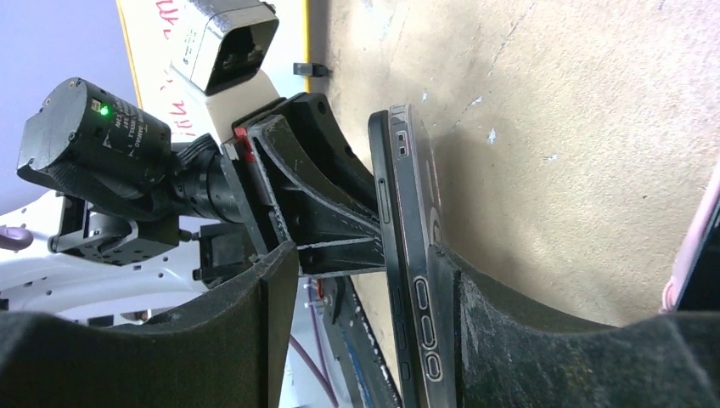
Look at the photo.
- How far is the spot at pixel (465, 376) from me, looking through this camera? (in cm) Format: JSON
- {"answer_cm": 9.2}
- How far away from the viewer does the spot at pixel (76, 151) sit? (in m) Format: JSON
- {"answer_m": 0.190}
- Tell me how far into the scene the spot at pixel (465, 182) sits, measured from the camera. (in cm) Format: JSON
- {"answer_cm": 20.0}
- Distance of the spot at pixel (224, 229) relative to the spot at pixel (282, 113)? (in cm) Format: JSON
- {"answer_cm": 26.2}
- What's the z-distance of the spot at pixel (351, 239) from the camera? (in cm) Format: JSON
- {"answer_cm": 21.6}
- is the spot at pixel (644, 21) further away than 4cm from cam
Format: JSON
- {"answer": true}
